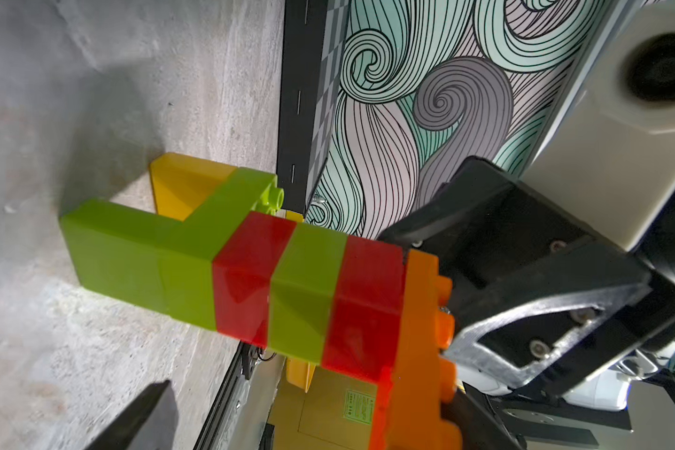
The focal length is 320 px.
Does the extended centerline of the gripper come within 20 millimetres of the lime-green square brick near column 303, row 280? True or false?
Answer: false
Give the along-axis distance from the fingertip plane to the lime-green square brick near column 303, row 280. Reply in plain English.
Answer: 12 millimetres or so.
